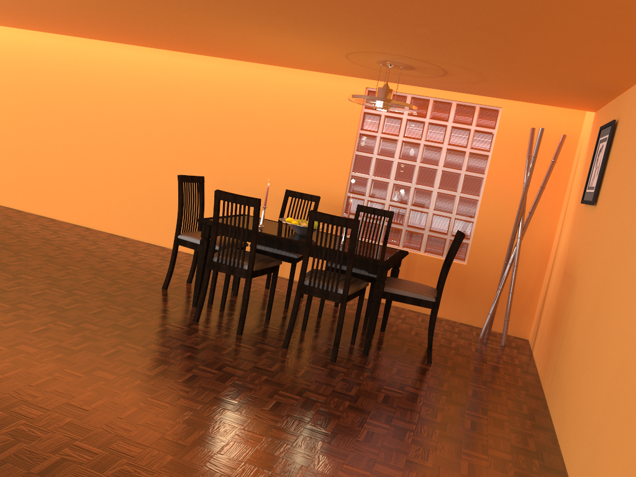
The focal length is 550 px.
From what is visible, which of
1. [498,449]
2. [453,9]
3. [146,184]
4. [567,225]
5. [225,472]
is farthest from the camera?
[146,184]

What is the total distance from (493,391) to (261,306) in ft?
5.33

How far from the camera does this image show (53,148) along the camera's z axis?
5443 mm

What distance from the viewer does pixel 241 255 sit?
132 inches

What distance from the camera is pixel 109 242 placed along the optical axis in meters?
4.94

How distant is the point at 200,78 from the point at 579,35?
3.56 meters

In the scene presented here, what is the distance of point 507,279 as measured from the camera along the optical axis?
431 cm

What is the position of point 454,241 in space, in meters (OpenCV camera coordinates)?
(0.86, 0.02, 3.48)

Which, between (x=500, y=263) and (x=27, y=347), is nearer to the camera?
(x=27, y=347)

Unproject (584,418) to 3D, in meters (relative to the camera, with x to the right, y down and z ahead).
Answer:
(1.08, 0.73, 2.23)

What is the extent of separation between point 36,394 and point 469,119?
3501mm

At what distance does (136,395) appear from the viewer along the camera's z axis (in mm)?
2259

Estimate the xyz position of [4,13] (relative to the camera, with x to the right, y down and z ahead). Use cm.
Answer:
(-241, -173, 424)

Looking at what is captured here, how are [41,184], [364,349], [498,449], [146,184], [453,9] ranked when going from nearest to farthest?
[453,9], [498,449], [364,349], [146,184], [41,184]

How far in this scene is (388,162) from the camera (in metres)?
4.52

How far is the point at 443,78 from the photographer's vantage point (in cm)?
347

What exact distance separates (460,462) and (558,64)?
6.01ft

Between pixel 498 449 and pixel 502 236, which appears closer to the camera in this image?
pixel 498 449

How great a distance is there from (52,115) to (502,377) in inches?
186

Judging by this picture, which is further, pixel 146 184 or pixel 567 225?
pixel 146 184

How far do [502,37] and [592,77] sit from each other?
711mm

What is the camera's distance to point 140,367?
2.52 meters

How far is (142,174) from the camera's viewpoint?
518 centimetres
